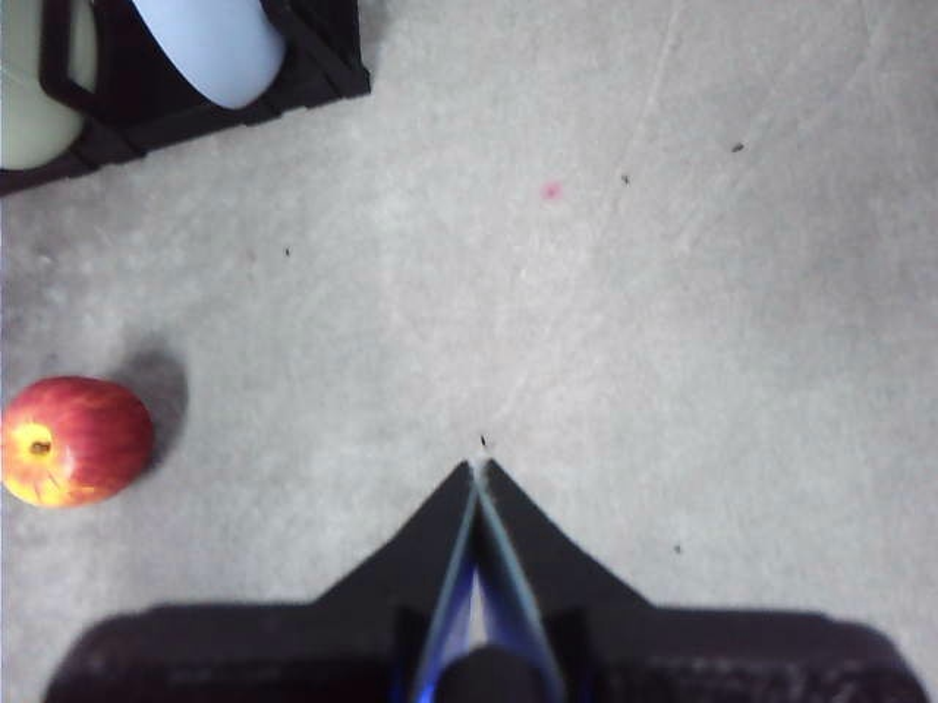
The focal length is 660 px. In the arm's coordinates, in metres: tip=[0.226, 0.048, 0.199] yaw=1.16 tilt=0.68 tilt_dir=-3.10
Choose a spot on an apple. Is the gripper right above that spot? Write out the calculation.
Apple: pixel (74, 441)
Where the gripper would land: (611, 493)
Error right in the picture ≈ -0.269 m
Error up in the picture ≈ 0.025 m
Picture right, in the arm's axes = (cos(yaw), sin(yaw)) = (cos(1.16), sin(1.16)) = (0.399, 0.917)
Picture up, in the arm's axes = (-sin(yaw), cos(yaw)) = (-0.917, 0.399)
Move = error right × picture right + error up × picture up = -0.269 × (0.399, 0.917) + 0.025 × (-0.917, 0.399) = (-0.130, -0.237) m
New position = tip + move = (0.226, 0.048) + (-0.130, -0.237) = (0.096, -0.189) m
Length of the move = √((-0.130)² + (-0.237)²) = 0.270 m
Lined up (within 0.02 m)? 0.270 ≥ 0.02, so no
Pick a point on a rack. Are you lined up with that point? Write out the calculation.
Rack: pixel (309, 75)
Where the gripper would land: (611, 493)
Error right in the picture ≈ -0.154 m
Error up in the picture ≈ 0.228 m
Picture right, in the arm's axes = (cos(yaw), sin(yaw)) = (cos(1.16), sin(1.16)) = (0.399, 0.917)
Picture up, in the arm's axes = (-sin(yaw), cos(yaw)) = (-0.917, 0.399)
Move = error right × picture right + error up × picture up = -0.154 × (0.399, 0.917) + 0.228 × (-0.917, 0.399) = (-0.271, -0.050) m
New position = tip + move = (0.226, 0.048) + (-0.271, -0.050) = (-0.045, -0.002) m
Length of the move = √((-0.271)² + (-0.050)²) = 0.276 m
Lined up (within 0.02 m)? 0.276 ≥ 0.02, so no
